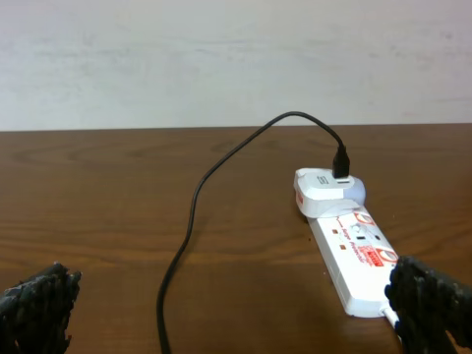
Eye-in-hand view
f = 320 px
Does the end effector have to travel left to line up with the socket seen at x=355, y=260? -> no
Distance from the end of the fingers to the white adapter seen at x=328, y=187, please. Use cm. -> 26.9
Would the gripper still be short of the socket seen at x=355, y=260 after advancing 30 centimeters in the direction it points? -> no
